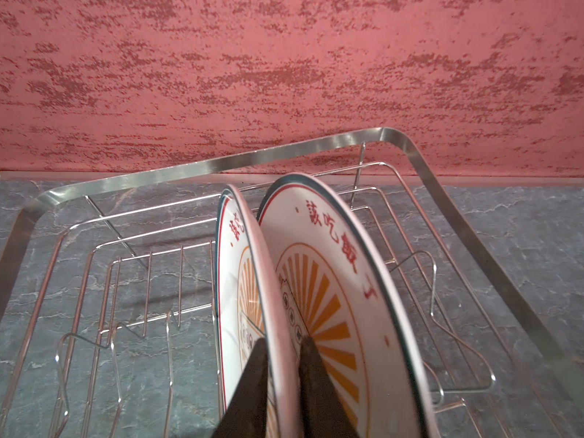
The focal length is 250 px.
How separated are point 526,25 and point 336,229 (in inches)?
10.09

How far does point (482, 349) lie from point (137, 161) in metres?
0.452

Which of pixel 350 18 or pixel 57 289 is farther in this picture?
pixel 57 289

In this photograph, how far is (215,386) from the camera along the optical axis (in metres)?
0.214

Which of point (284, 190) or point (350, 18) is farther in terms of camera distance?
point (350, 18)

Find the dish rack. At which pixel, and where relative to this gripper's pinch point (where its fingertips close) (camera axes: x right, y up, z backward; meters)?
[199, 169], offset (-0.070, 0.087, -0.102)

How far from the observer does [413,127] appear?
291 millimetres

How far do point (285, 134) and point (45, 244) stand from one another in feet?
1.029

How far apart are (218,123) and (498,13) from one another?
0.272 m

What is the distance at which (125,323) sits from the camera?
23.8 centimetres

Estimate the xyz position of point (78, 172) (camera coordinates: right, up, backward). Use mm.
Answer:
(-311, 64, -340)

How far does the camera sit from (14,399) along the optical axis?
0.673 ft

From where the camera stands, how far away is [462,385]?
0.725 ft

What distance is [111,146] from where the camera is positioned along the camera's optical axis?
1.048 feet

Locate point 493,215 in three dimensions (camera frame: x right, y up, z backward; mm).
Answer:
(240, 4, -307)

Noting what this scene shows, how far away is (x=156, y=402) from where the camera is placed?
8.17 inches

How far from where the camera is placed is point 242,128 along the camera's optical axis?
29.2 centimetres

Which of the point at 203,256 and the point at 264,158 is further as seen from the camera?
the point at 203,256
